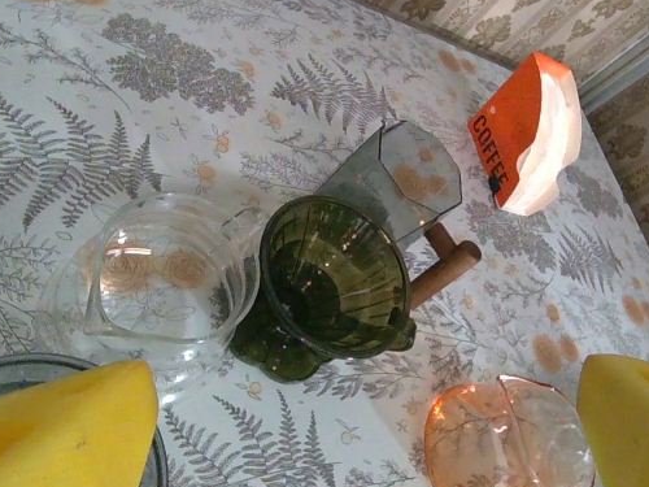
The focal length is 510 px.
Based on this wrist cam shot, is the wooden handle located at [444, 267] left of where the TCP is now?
No
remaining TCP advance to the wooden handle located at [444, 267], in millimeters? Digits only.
248
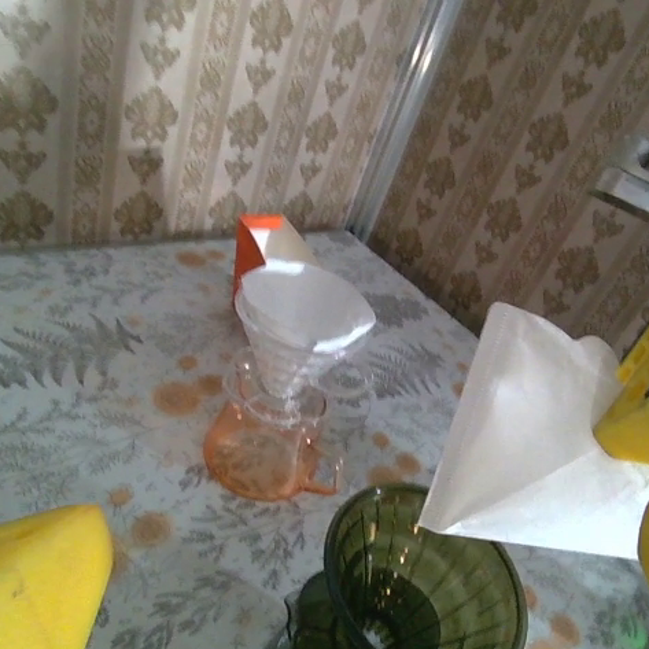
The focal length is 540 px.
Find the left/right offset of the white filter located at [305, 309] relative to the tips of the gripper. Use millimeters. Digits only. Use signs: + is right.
-48
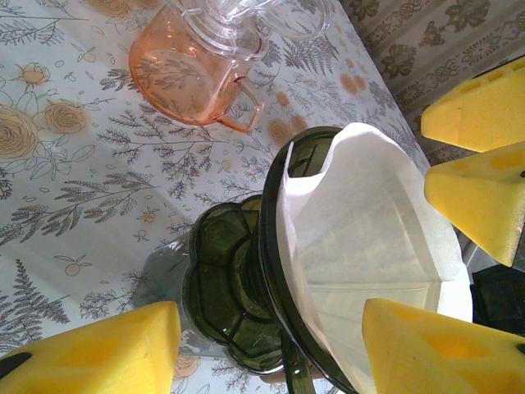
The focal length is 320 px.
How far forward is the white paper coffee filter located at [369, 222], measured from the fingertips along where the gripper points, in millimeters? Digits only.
72
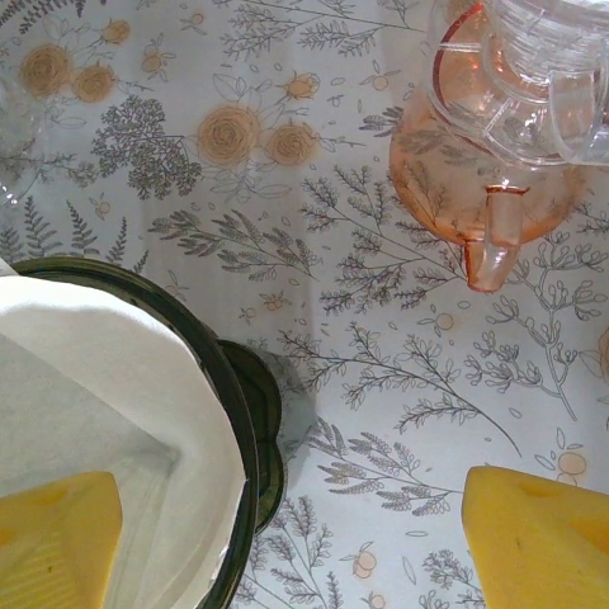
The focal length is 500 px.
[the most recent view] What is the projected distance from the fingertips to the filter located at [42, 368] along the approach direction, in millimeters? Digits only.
51
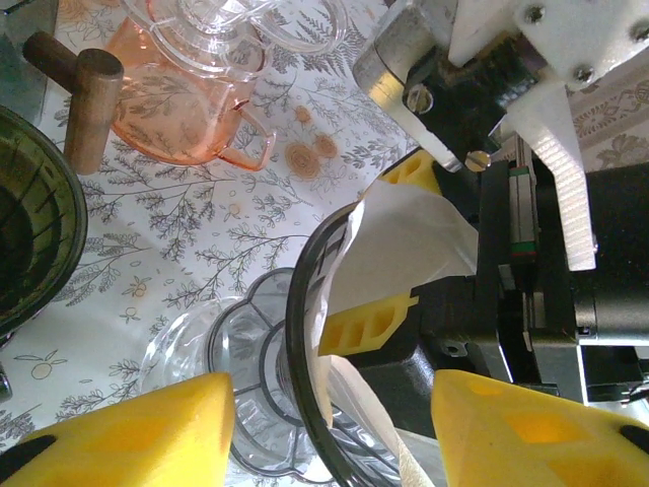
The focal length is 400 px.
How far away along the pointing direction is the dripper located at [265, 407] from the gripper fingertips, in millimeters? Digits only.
50
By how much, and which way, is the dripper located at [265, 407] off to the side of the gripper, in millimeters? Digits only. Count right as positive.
-28
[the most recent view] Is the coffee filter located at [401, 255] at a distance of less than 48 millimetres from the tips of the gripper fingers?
No
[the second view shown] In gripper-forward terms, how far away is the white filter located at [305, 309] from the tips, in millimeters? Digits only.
308
